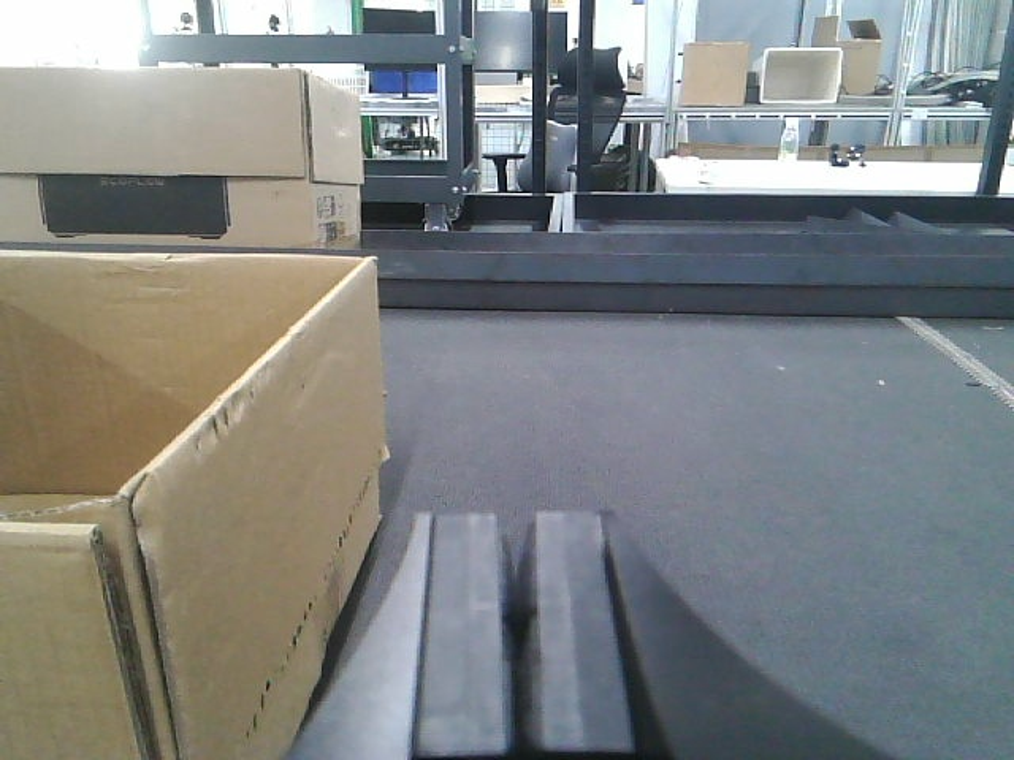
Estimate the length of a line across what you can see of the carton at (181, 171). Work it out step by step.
Actual span ≈ 23.6 cm
Endpoints: (181, 68), (181, 243)
Span in the image = 243 - 68 = 175 px
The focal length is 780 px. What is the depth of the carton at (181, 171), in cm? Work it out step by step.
Distance from the camera = focal length · actual span / span in the image = 780 · 23.6 / 175 = 105.2 cm
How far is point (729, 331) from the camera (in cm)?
92.3
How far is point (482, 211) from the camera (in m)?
1.84
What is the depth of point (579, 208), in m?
1.76
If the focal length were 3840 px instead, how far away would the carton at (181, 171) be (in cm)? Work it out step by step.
Distance from the camera = focal length · actual span / span in the image = 3840 · 23.6 / 175 = 517.9 cm
